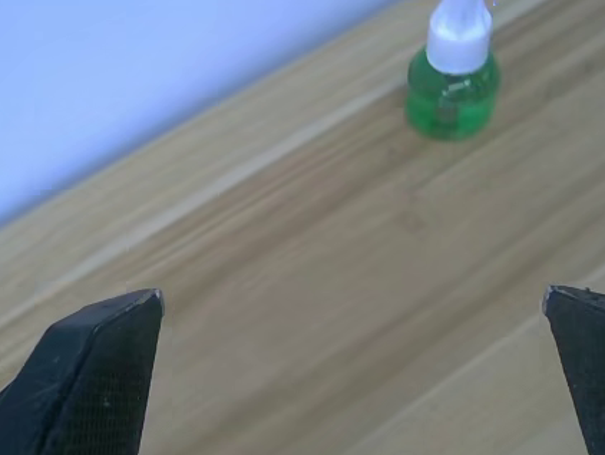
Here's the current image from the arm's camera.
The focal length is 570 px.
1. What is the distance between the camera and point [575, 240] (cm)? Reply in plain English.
Seen from the camera, point [575, 240] lies at a depth of 23.0 cm.
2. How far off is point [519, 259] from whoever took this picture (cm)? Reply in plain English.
The distance between the lens and point [519, 259] is 23.0 cm.
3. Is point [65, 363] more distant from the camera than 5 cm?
Yes
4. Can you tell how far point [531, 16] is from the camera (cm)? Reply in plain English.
The distance between the lens and point [531, 16] is 29.8 cm.
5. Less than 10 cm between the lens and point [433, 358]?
No
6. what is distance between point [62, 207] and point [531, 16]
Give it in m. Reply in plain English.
The distance from point [62, 207] to point [531, 16] is 0.259 m.
